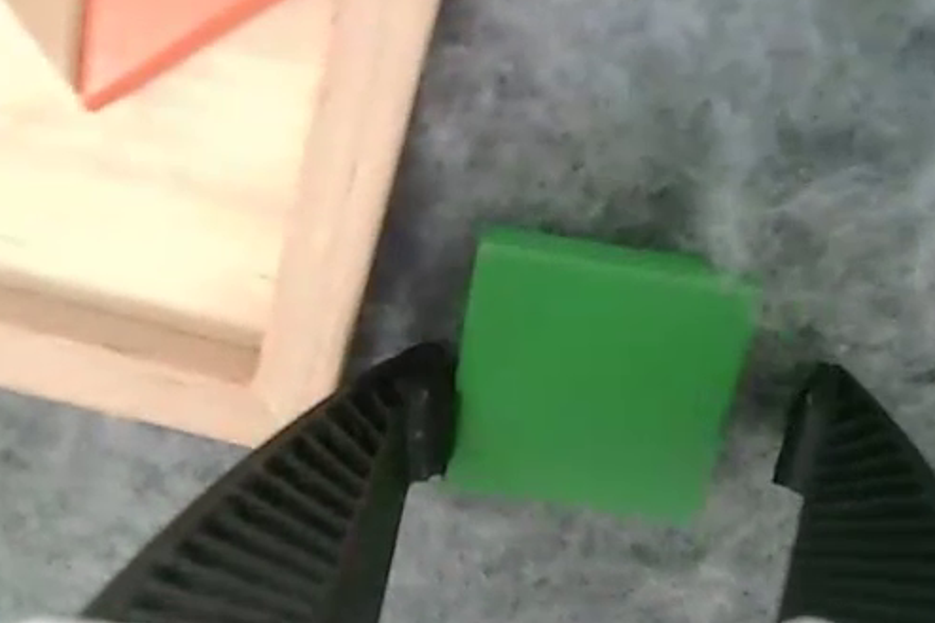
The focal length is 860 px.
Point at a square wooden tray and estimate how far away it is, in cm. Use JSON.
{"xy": [156, 256], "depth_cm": 11.4}
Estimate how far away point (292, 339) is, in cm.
10.9
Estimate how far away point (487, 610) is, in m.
0.134
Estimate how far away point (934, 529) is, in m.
0.087
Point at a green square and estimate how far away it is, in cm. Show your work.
Location: (600, 351)
Edge pixels: (461, 354), (730, 397)
Span in pixels = √((730 - 461)² + (397 - 354)²) = 272 px
True span ≈ 3.4 cm
Distance from the camera = focal length × true span / span in pixels = 860 × 3.4 / 272 = 10.8 cm
